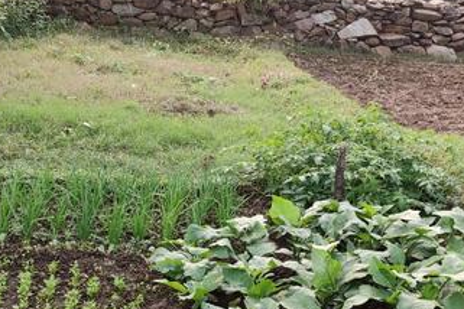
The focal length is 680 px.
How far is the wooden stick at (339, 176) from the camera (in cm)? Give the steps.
Edges: (341, 144), (338, 200)
Real size ≈ 33.1 cm
Apparent size = √((341 − 338)² + (200 − 144)²) = 56 px
Depth = focal length × real size / apparent size = 680 × 33.1 / 56 = 401.9 cm
